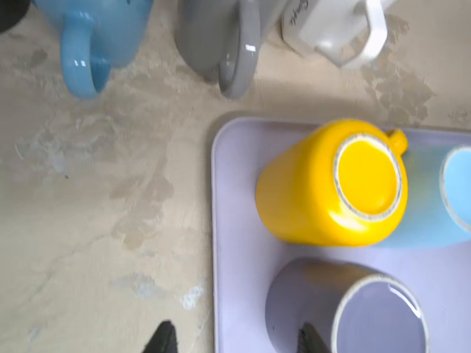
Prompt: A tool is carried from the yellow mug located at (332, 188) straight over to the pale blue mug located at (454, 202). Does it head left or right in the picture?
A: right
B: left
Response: A

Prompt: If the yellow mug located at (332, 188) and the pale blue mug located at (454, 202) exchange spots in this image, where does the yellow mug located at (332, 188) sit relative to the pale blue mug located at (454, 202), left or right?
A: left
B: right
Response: B

